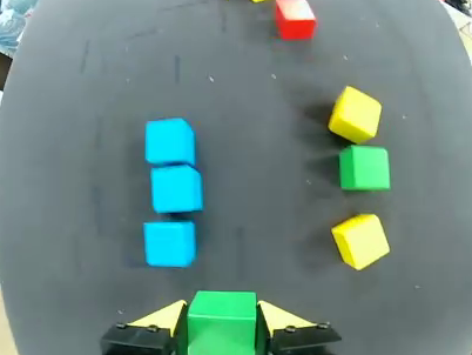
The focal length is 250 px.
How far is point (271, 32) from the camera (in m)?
0.188
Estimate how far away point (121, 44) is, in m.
0.208
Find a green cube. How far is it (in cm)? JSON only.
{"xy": [365, 167], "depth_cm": 15.3}
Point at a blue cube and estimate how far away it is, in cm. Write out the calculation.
Location: (169, 240)
Edges: (169, 223), (170, 266)
Size in the image = √((170 - 169)² + (266 - 223)²) = 43 px
True size ≈ 3.1 cm
Depth = focal length · true size / size in the image = 250 · 3.1 / 43 = 18.0 cm
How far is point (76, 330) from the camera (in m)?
0.221
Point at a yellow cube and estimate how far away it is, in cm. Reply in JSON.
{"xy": [359, 235], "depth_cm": 15.4}
